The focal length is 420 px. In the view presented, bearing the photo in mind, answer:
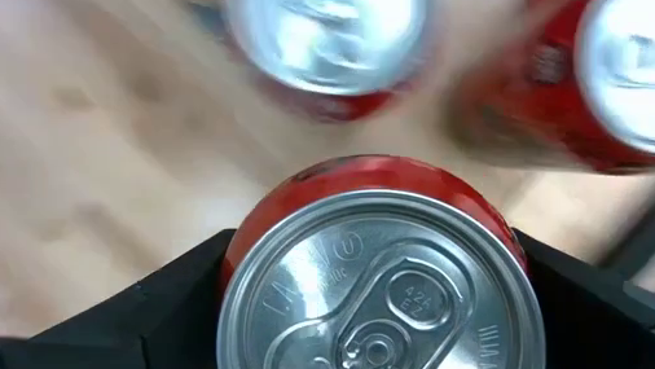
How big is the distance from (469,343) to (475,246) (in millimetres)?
16

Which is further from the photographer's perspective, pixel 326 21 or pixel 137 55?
pixel 137 55

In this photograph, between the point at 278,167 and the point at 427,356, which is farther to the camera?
the point at 278,167

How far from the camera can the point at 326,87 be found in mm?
112

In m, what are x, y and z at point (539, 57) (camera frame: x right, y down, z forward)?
(0.064, -0.038, 0.125)

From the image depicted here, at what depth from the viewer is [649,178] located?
0.918 feet

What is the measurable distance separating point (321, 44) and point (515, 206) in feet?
0.72

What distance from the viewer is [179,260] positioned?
0.09 metres

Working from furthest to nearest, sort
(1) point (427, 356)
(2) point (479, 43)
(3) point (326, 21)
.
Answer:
(2) point (479, 43)
(3) point (326, 21)
(1) point (427, 356)

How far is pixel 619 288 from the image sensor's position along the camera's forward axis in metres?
0.07

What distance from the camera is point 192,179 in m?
0.28

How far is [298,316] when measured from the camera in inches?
2.82

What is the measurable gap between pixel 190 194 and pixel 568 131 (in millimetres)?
227

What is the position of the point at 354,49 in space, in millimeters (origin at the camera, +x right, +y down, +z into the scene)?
(7, -35, 110)

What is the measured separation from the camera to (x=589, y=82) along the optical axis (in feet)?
0.37

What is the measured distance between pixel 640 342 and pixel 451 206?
3.3 centimetres

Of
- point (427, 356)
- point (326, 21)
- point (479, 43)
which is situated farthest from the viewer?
point (479, 43)

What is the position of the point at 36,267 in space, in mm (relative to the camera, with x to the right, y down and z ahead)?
(-195, 55, 283)

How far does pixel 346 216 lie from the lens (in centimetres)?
7.2

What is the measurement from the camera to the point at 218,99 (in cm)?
27.7

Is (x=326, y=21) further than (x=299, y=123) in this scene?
No

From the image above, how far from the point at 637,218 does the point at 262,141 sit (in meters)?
0.26
